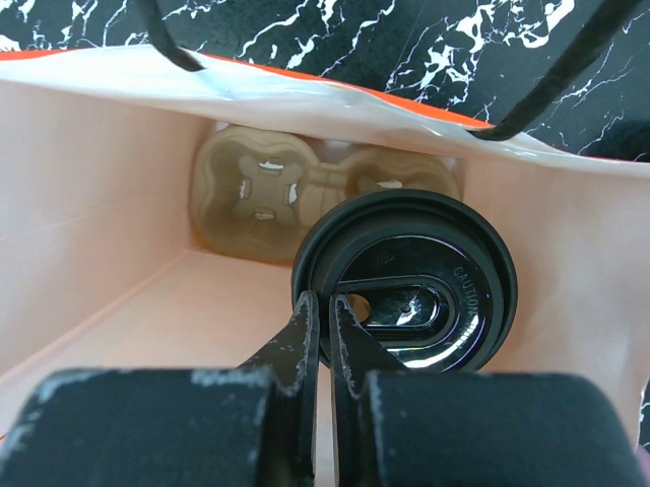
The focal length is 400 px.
**How much distance separates the camera from the takeout coffee @ (406, 294)? I need it in mm. Reply in plain English.**
Roughly 156 mm.

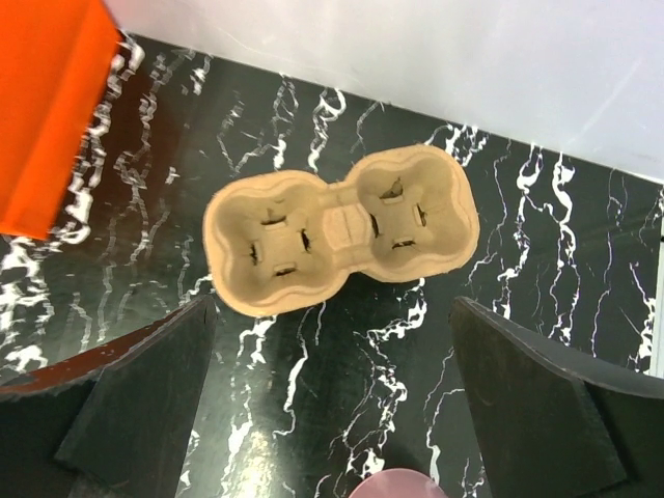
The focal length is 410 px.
**How much distance separates the camera from the brown pulp two-cup tray @ (337, 229)? I need it in mm. Reply in plain English.**
Roughly 316 mm.

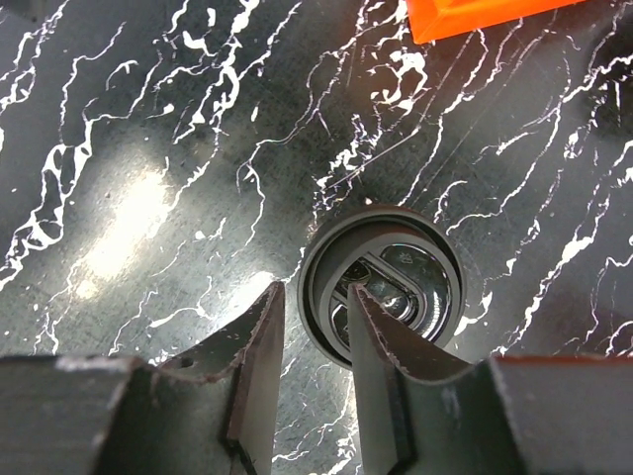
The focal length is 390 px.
**How much distance separates the camera from pixel (463, 81)? I need it in mm. Reply in plain English.**
Roughly 278 mm.

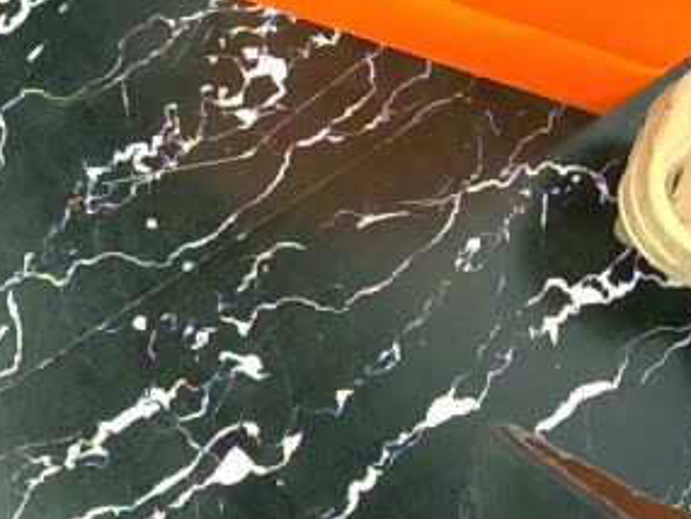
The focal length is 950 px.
**How much distance separates the camera from pixel (621, 464)? I need it in mm. Reply in plain English.**
Roughly 491 mm.

